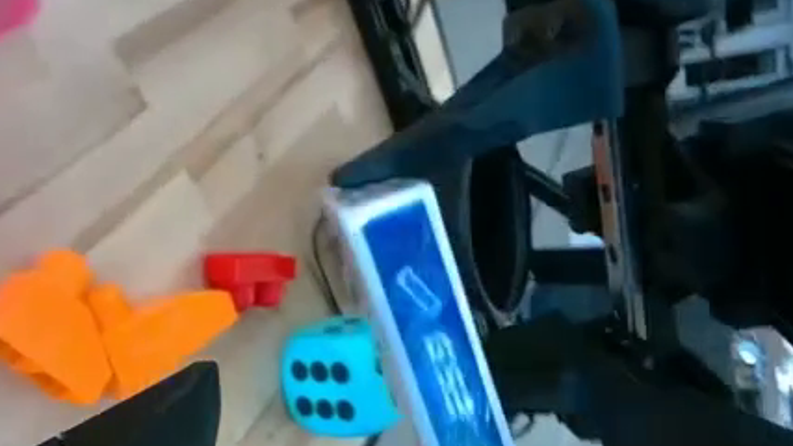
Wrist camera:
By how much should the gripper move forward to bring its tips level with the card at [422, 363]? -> The card at [422, 363] is 0.015 metres ahead.
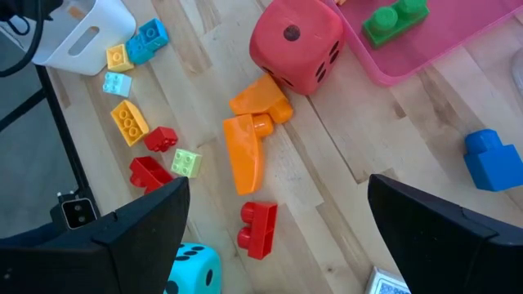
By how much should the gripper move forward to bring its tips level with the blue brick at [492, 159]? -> The blue brick at [492, 159] is 0.137 metres ahead.
